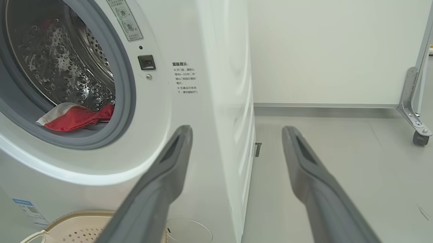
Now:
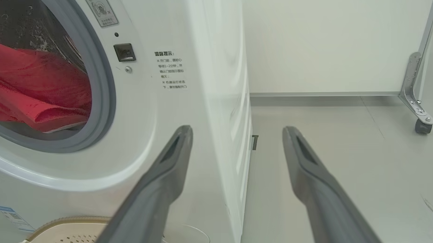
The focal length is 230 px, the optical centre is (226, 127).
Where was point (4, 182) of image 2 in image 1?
[27, 176]
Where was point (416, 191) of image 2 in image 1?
[411, 199]
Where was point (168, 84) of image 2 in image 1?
[182, 90]
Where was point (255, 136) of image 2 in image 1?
[258, 143]
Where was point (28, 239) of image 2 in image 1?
[46, 229]
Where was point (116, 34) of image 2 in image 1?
[141, 47]
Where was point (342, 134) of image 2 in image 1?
[342, 144]
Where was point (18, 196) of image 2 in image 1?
[38, 190]
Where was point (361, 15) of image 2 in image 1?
[360, 32]
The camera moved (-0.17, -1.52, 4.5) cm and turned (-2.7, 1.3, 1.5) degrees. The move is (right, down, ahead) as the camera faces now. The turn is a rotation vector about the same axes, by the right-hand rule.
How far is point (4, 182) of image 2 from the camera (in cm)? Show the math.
In image 1: (27, 176)
Lens distortion: too large to triangulate
Estimated depth ≈ 45.6 cm
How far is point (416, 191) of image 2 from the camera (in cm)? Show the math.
In image 1: (411, 199)
Lens distortion: too large to triangulate
Estimated depth ≈ 60.1 cm
